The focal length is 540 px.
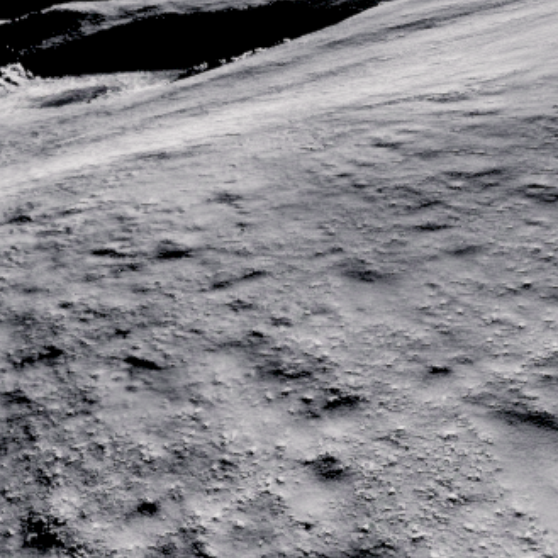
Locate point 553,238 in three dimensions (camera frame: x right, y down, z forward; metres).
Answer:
(4.70, -0.73, 9.38)

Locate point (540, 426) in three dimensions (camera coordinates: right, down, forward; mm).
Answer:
(2930, 1635, 6302)

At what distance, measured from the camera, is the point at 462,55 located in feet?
91.4

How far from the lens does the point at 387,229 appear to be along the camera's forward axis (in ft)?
36.4

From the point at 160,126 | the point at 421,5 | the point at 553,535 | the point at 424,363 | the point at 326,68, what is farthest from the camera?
the point at 421,5

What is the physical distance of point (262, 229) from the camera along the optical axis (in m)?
12.6

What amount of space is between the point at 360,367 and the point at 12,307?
8.45m

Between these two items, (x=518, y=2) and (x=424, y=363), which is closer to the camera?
(x=424, y=363)

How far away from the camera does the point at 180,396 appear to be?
8.34m

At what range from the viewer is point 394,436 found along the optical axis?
6.72 metres

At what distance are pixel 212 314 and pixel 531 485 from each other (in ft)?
19.4

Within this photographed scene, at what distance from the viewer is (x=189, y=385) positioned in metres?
8.49

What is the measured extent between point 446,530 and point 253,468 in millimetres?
2362

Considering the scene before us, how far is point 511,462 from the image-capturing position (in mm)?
6014

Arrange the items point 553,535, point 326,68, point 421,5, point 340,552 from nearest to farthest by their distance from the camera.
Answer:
1. point 553,535
2. point 340,552
3. point 326,68
4. point 421,5

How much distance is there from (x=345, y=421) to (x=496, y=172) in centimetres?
762

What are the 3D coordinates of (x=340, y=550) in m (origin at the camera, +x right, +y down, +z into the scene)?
(0.60, 2.70, 5.68)

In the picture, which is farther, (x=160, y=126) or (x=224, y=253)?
(x=160, y=126)

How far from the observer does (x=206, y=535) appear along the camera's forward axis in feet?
20.5

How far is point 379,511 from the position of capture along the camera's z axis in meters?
5.93

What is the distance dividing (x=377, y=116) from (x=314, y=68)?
2825 cm

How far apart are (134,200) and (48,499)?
36.2 feet

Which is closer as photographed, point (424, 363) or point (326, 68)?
point (424, 363)
